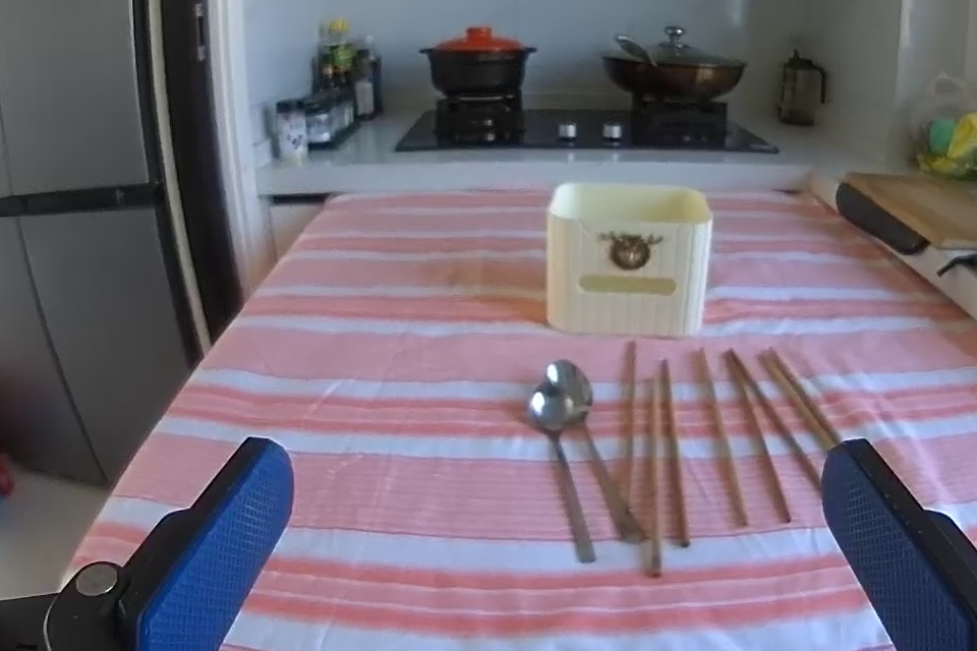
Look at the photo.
| the ribbed cream plastic box width, estimated | 16 centimeters |
| the pot @ x=478, y=61 real width | 20 centimeters |
| distance between the fridge @ x=71, y=313 and the ribbed cream plastic box @ x=625, y=268 | 120 centimeters |
| farther item, the ribbed cream plastic box vs the pot @ x=478, y=61 | the pot |
